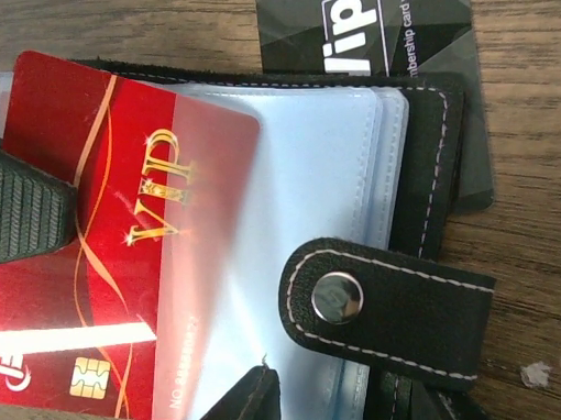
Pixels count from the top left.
A stop to keep the red VIP card at (157, 161) from being dragged toward the gripper should go on which side of the red VIP card at (157, 161), left or right, in the camera's view?
a) left
b) right
b
Which way could the red VIP card at (157, 161) slide in the image and risk hitting the metal snap, right or left?
a) left
b) right
b
